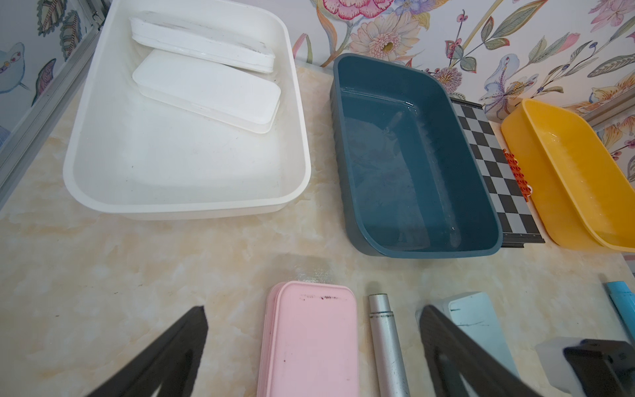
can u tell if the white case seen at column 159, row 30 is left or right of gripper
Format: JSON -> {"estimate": "left"}
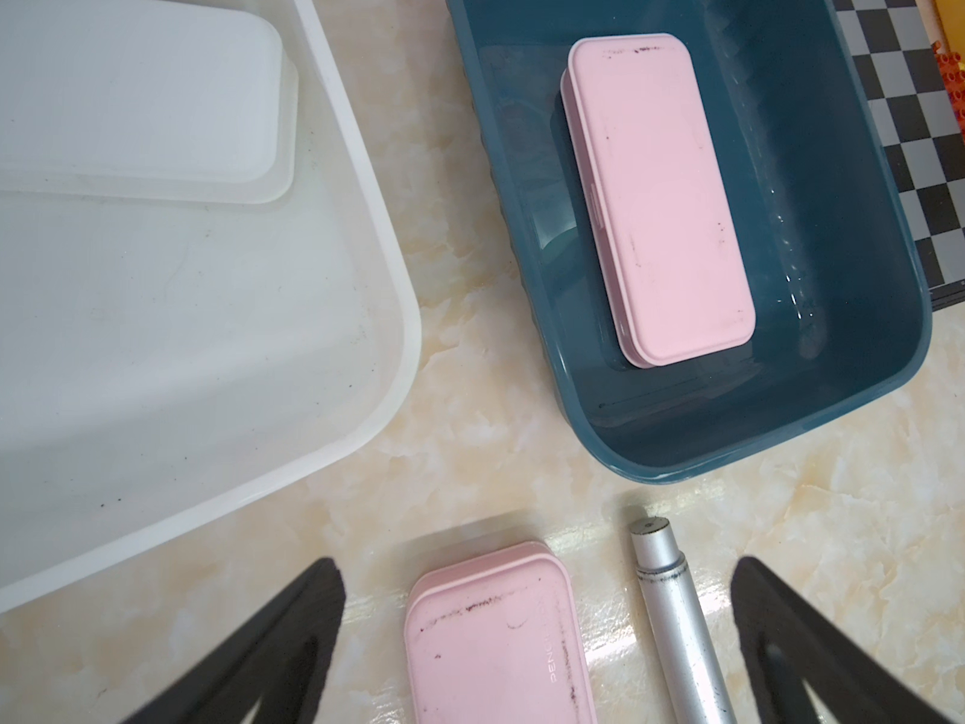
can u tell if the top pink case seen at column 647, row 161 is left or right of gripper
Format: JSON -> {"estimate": "right"}
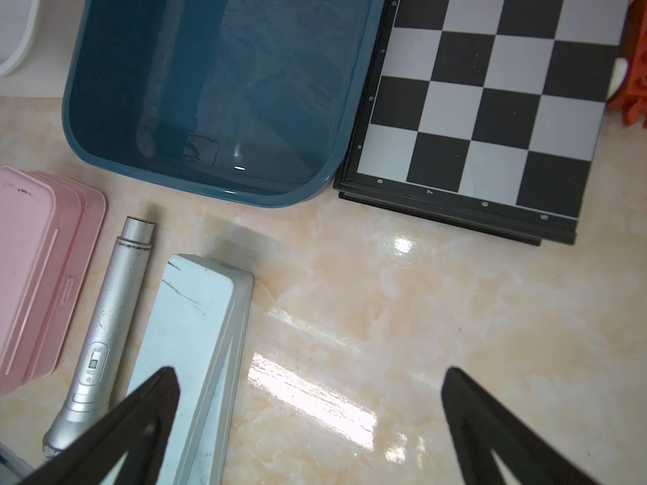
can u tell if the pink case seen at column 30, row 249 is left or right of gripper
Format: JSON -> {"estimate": "left"}
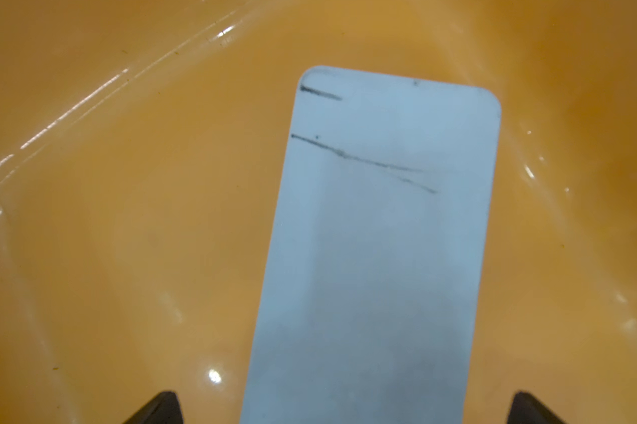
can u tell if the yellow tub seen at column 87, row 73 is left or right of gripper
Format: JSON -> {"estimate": "left"}
